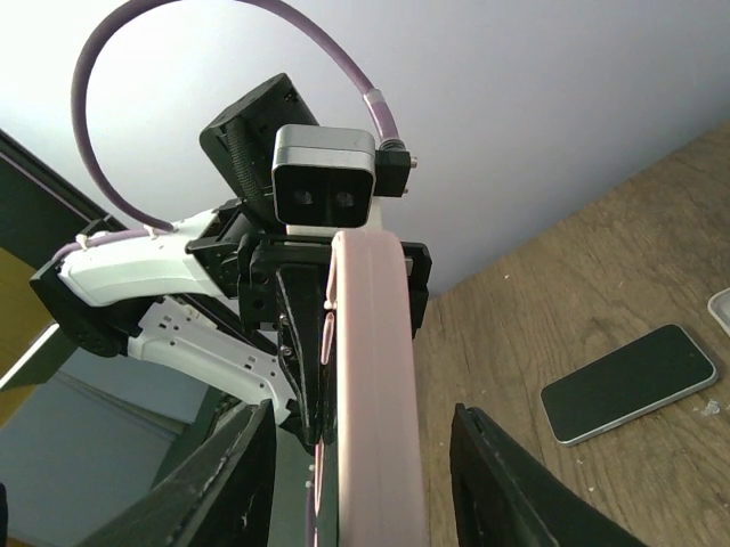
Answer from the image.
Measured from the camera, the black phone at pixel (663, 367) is 39 cm away.
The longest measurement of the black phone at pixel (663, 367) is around 15 cm.
